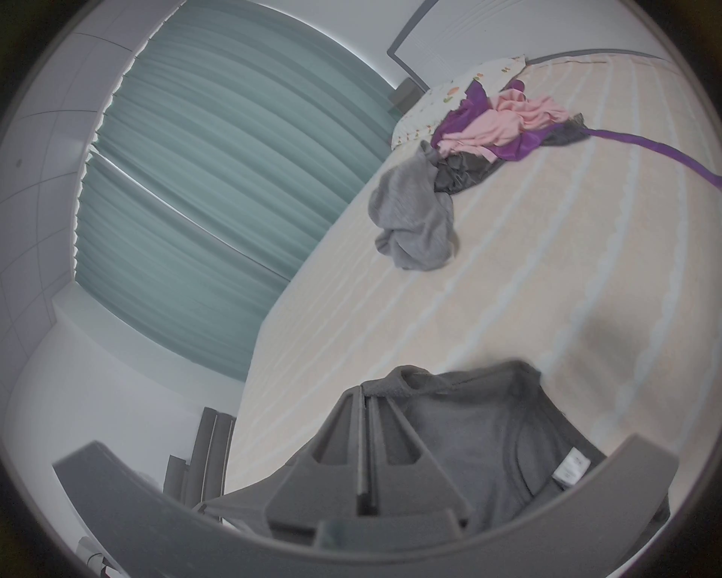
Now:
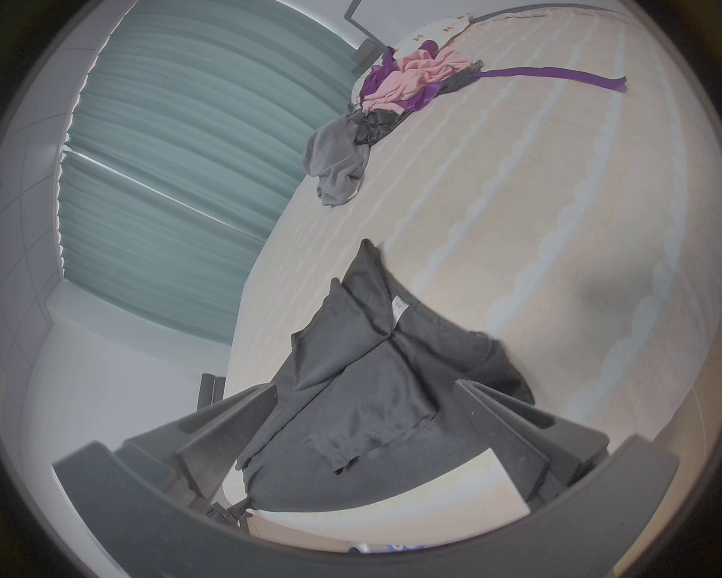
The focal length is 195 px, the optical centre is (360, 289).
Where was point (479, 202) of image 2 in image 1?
[659, 326]
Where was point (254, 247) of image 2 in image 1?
[276, 285]
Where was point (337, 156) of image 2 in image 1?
[423, 206]
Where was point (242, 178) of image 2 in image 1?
[271, 212]
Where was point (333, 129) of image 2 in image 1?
[413, 169]
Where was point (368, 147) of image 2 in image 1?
[449, 196]
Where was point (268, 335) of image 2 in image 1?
[307, 421]
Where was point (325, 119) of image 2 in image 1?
[360, 159]
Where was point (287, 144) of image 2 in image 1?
[320, 181]
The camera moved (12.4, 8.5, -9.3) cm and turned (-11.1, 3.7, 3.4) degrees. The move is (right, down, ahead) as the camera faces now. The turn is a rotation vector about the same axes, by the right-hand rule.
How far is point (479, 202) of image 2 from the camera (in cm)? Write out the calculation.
In image 1: (659, 326)
Lens distortion: too large to triangulate
Depth ≈ 15.3 cm
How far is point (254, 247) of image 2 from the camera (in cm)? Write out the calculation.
In image 1: (276, 285)
Lens distortion: too large to triangulate
Depth ≈ 160.6 cm
